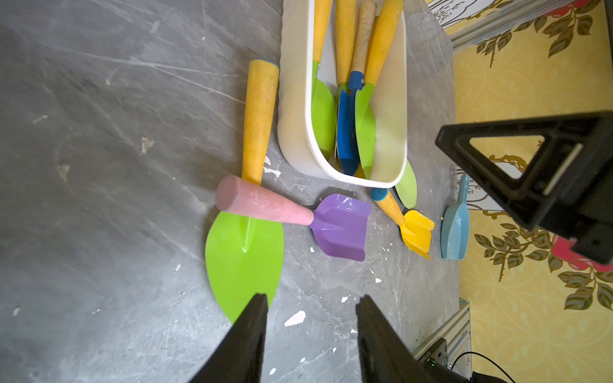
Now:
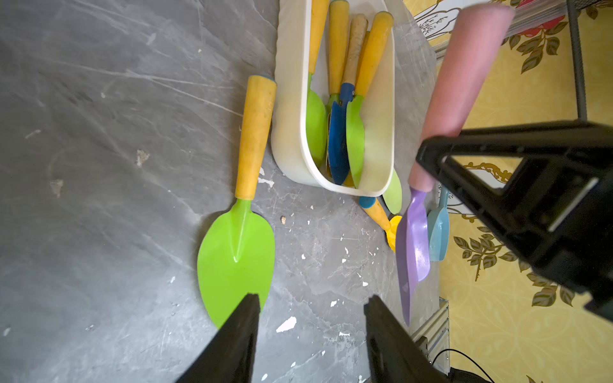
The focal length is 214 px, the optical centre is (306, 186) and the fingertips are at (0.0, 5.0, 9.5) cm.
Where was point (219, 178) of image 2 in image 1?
[224, 167]
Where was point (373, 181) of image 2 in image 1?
[384, 172]
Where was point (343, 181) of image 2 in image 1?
[353, 172]
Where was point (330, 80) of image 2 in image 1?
[338, 69]
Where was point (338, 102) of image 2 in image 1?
[347, 91]
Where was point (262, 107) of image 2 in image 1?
[264, 92]
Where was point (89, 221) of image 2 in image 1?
[95, 206]
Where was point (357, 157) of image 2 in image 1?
[368, 148]
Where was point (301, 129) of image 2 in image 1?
[307, 117]
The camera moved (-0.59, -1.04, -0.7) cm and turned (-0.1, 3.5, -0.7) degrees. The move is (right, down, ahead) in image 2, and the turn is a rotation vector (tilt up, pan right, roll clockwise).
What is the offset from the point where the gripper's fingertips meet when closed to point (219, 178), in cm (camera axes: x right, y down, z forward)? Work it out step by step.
In image 1: (224, 167)
Lens distortion: small
Without the rotation = (224, 167) rotated by (0.1, -3.5, 0.7) degrees = (209, 165)
Disparity in y = 165 - 178 = -13 px
Pixels from centre = 165 - 186 = -21 px
Depth = (focal length * move down - pixels from centre * move ahead) / disparity = (214 * (-1.04) - (-21) * (-0.7)) / (-13) = (-222.56 - 14.7) / (-13) = -237.26 / (-13) = 18.3 cm
Right of the camera = (x - centre x) * depth / focal length = (219 - 306) * 18.3 / 214 = -7.4 cm
Down from the camera = (y - centre y) * depth / focal length = (178 - 186) * 18.3 / 214 = -0.7 cm
Offset = (right, down, depth) - fingertips = (-7.4, -0.7, 18.3) - (0.0, 5.0, 9.5) = (-7.4, -5.7, 8.8) cm
Between the fingers? no
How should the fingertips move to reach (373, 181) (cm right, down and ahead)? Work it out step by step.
In image 1: (384, 172)
Lens distortion: small
Without the rotation = (384, 172) rotated by (0.1, -3.5, 0.7) degrees = (370, 173)
Disparity in y = 173 - 181 = -8 px, too small to triangulate
Depth: about 27.4 cm
Right of the camera: about 8.5 cm
Down from the camera: about -0.5 cm
Offset = (right, down, depth) - fingertips = (8.5, -0.5, 27.4) - (0.0, 5.0, 9.5) = (8.5, -5.5, 17.9) cm
Between the fingers? no
